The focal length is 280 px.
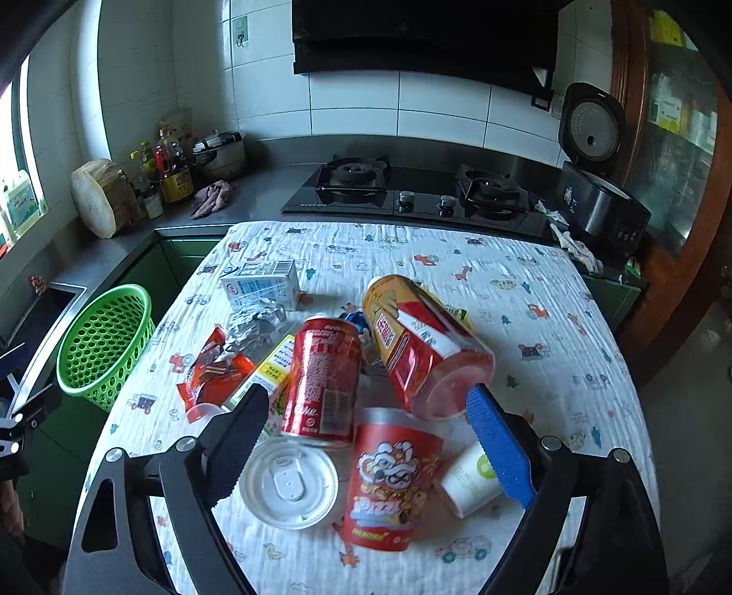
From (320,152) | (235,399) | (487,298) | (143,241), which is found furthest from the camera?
(320,152)

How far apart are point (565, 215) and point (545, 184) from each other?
0.32 meters

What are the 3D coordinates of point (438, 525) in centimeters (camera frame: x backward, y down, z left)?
(-20.0, 19.9, -6.8)

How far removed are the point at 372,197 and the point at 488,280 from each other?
0.42 meters

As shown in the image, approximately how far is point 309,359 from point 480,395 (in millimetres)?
154

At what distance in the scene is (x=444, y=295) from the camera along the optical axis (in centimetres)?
41.8

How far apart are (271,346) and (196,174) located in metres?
0.90

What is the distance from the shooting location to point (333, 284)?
1.435ft

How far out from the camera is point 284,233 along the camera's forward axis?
557 millimetres

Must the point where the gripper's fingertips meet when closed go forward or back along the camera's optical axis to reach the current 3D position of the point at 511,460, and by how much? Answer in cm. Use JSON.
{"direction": "back", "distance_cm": 5.9}

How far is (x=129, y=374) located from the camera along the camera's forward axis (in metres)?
0.31

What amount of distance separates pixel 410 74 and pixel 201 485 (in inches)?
42.93

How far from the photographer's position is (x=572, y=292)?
1.399ft

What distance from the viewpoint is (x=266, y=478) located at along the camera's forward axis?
23.0 cm

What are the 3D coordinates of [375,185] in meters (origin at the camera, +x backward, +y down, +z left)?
(-0.743, -0.357, -0.031)

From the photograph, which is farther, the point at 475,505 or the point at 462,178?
the point at 462,178

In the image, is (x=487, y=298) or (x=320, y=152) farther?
(x=320, y=152)

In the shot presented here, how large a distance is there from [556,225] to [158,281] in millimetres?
1222

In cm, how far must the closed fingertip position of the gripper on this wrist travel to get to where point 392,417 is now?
8.8

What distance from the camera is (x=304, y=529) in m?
0.20

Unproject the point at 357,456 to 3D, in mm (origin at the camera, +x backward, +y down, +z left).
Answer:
(-206, 116, 6)

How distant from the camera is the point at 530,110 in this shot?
2.264 feet

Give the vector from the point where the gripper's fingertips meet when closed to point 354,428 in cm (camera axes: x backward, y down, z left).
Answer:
(-9.3, 6.1, 1.0)

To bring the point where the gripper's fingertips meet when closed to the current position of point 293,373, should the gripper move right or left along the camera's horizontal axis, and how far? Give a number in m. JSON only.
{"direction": "left", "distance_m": 0.062}

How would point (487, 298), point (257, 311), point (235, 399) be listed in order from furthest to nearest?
point (487, 298), point (257, 311), point (235, 399)

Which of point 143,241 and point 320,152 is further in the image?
point 320,152

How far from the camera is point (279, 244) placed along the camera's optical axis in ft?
1.73
